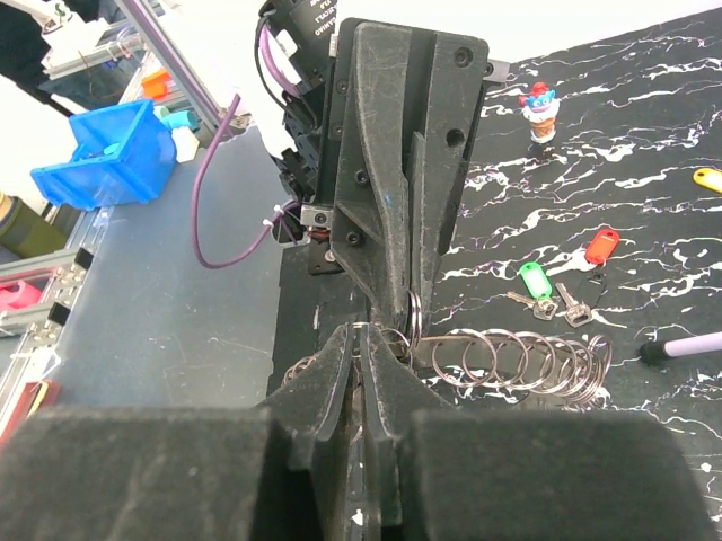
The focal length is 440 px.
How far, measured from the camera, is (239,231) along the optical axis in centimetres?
68.2

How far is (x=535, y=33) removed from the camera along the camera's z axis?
0.690 meters

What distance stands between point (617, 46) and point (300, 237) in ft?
1.774

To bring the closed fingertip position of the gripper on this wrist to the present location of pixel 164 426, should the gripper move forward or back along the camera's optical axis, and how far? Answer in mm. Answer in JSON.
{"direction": "back", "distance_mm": 117}

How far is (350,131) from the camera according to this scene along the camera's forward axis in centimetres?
19.1

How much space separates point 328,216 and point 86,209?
83.1 centimetres

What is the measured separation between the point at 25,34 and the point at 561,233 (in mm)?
1635

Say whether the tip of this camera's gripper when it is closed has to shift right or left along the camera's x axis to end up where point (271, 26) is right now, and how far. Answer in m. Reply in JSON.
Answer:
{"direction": "left", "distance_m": 0.050}

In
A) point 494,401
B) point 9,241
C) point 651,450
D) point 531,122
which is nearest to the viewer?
point 651,450

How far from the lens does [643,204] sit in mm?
492

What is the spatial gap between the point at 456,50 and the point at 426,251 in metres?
0.084

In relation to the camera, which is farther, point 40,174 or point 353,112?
point 40,174

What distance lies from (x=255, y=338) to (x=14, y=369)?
1.402 feet

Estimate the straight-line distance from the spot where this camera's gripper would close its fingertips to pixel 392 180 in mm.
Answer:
60

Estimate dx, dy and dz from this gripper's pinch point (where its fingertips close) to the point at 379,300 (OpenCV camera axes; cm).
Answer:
(0.8, -1.0, 2.3)

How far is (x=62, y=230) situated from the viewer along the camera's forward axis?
2298 mm

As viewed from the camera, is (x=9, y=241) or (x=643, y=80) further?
(x=9, y=241)

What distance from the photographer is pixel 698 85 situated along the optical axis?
1.830ft

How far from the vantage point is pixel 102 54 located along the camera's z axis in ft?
3.796

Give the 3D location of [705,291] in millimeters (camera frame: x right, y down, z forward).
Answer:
(333, 16, 423)

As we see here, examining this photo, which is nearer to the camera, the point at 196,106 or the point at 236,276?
the point at 236,276

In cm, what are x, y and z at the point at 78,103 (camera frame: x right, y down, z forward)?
(-87.4, -53.1, 134.9)

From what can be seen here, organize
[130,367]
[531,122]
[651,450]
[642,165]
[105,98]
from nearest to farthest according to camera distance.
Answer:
[651,450], [642,165], [531,122], [130,367], [105,98]

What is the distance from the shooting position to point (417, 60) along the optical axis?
17.6cm

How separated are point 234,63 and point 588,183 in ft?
1.382

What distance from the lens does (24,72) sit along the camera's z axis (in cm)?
143.5

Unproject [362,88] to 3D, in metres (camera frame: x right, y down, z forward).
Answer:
(0.000, -0.073, 0.172)
